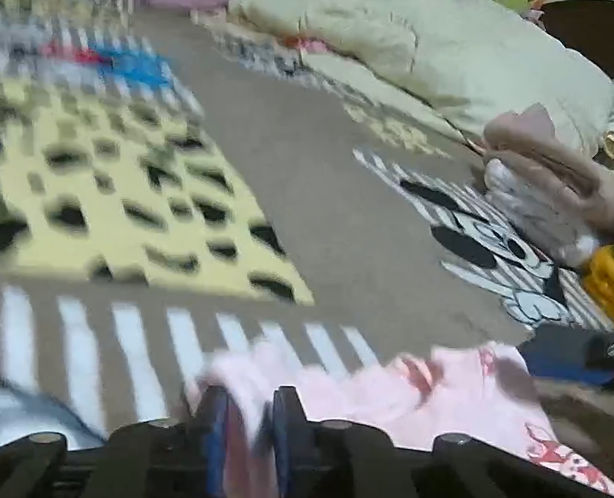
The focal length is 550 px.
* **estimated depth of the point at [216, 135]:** 44.9cm
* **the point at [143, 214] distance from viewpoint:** 28.6cm
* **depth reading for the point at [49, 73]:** 44.2cm
